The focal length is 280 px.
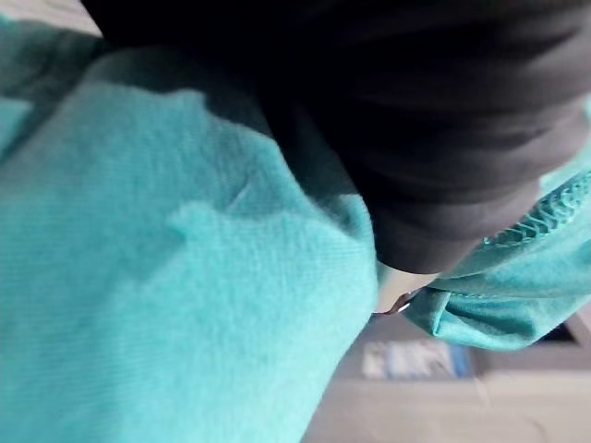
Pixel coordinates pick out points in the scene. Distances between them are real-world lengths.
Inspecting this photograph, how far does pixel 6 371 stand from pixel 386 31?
74mm

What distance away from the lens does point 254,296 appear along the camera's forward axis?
4.8 cm

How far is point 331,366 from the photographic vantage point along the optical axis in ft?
0.21

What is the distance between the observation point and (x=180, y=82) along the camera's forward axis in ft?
0.17

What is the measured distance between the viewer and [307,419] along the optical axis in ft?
0.20

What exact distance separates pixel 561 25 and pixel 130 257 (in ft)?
0.22

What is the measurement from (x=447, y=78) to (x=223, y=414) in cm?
6.5

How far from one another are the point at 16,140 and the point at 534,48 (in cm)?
7.5

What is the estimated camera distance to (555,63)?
0.04 m

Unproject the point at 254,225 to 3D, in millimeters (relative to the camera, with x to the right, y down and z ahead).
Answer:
(-9, -1, 50)

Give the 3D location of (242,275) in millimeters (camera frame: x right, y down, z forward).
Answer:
(-10, 8, 48)

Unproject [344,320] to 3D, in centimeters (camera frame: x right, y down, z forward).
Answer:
(0.9, 2.0, 6.2)

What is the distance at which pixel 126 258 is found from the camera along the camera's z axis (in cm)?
4.3

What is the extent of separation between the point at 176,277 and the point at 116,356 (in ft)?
0.05

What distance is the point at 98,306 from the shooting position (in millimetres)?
42

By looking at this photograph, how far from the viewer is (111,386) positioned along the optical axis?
4.2 centimetres

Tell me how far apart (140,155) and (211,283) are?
2.4cm

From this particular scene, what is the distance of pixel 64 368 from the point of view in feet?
0.13
